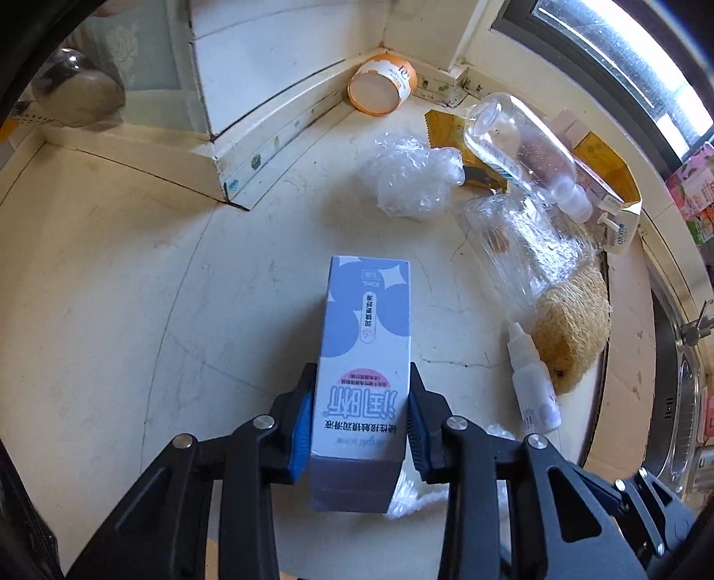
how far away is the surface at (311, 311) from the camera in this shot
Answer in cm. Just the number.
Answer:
14.4
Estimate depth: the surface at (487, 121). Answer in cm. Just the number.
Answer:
13.2
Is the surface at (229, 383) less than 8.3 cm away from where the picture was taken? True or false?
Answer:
False
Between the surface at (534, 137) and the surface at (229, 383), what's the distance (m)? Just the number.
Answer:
0.236
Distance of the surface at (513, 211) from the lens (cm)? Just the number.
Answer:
15.8
